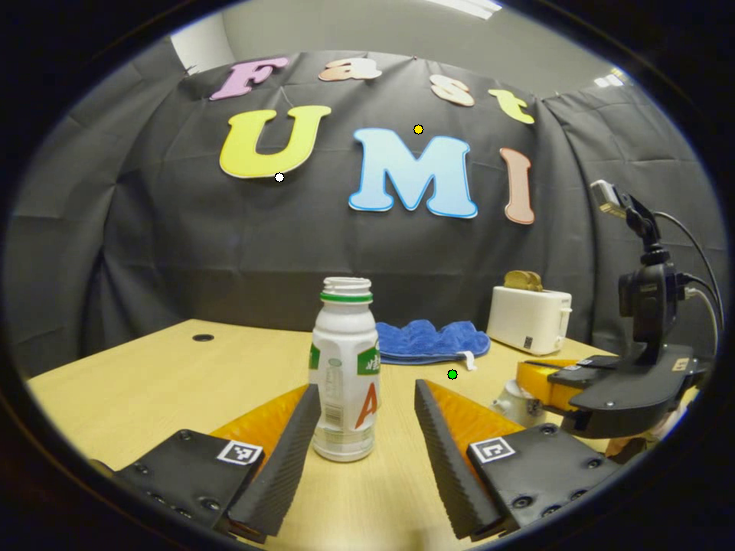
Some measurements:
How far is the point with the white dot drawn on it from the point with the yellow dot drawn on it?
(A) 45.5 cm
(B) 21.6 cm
A

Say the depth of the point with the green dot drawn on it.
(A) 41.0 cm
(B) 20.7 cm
A

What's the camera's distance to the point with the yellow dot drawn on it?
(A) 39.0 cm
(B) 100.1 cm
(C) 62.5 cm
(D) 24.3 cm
C

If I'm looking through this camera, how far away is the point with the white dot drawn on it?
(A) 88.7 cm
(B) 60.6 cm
B

